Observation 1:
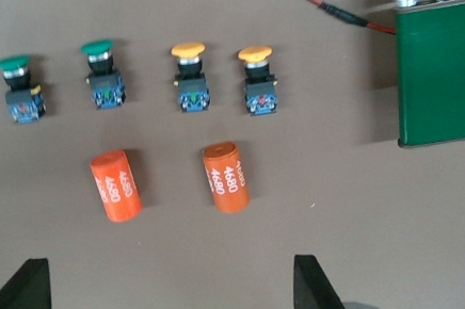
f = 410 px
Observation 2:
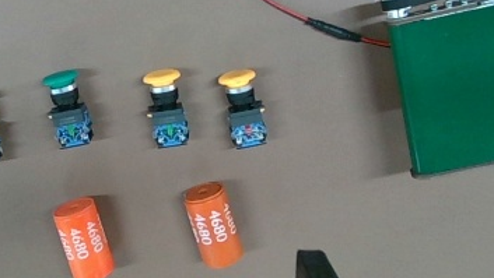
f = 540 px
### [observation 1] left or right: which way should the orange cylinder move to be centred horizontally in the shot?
Right.

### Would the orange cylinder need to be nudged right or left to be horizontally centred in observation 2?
Right.

